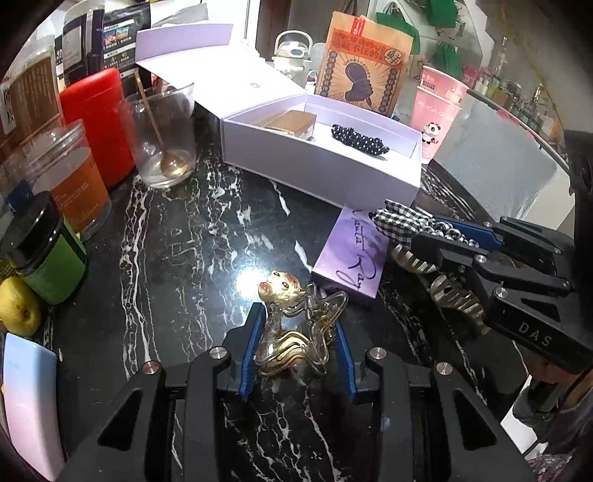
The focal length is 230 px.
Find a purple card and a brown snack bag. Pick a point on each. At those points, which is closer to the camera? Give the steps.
Purple card: at (351, 261), depth ≈ 16.8 cm
Brown snack bag: at (355, 81), depth ≈ 31.9 cm
Comparison: 16.8 < 31.9
Closer: purple card
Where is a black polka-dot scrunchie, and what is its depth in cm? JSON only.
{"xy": [373, 146], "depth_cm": 30.0}
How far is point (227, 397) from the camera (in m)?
0.065
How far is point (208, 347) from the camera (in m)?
0.130
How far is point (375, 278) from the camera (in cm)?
16.1
